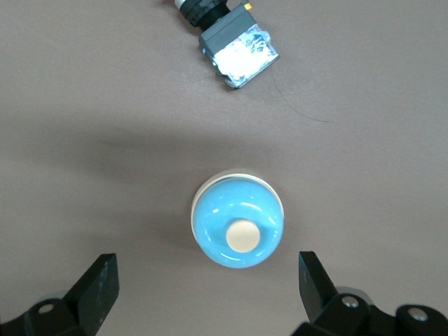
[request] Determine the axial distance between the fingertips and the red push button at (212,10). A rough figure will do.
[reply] 3 centimetres
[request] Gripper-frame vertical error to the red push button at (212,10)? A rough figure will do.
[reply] 14 centimetres up
